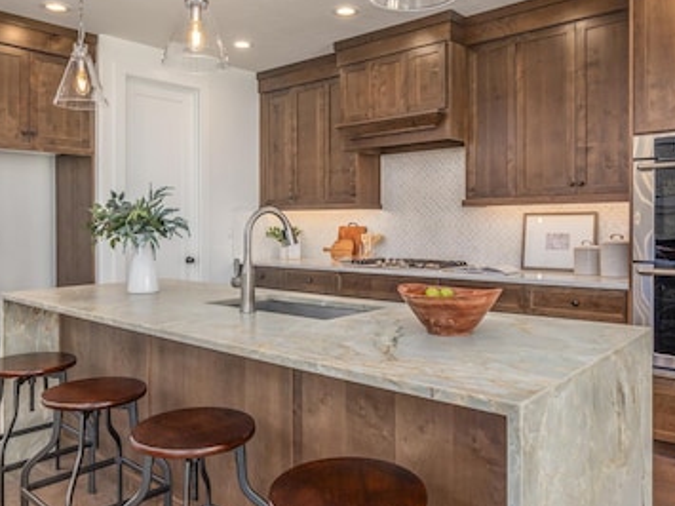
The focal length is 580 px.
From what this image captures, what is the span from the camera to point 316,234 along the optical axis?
5532 millimetres

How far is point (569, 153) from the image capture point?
372 centimetres

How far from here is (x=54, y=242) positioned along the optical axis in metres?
4.92

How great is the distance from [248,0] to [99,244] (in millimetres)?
2116

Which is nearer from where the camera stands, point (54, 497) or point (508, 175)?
point (54, 497)

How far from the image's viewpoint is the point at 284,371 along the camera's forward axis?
82.5 inches

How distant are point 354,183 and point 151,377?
271 cm

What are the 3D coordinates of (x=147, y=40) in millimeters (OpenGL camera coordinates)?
(-1521, 1700, -4524)

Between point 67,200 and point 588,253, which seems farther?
point 67,200

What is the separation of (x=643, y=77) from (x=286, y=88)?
322 cm

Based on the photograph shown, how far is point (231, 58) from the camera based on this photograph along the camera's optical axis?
16.6 feet

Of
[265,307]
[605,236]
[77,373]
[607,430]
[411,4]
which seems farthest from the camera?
[605,236]

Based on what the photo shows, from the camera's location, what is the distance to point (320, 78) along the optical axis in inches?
200

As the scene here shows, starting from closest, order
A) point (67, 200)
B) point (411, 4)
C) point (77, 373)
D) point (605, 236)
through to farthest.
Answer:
1. point (411, 4)
2. point (77, 373)
3. point (605, 236)
4. point (67, 200)

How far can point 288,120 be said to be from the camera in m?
5.39

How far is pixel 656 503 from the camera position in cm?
264

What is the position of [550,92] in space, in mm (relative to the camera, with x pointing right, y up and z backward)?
(1412, 1070, -3781)

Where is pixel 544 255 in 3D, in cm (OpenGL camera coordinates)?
(145, -1, -405)

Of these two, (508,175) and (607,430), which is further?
(508,175)

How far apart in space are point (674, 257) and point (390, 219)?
7.91 feet

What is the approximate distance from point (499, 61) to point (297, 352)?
3.20 metres

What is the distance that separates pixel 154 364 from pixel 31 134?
7.74 feet

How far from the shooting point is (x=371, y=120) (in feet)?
14.4
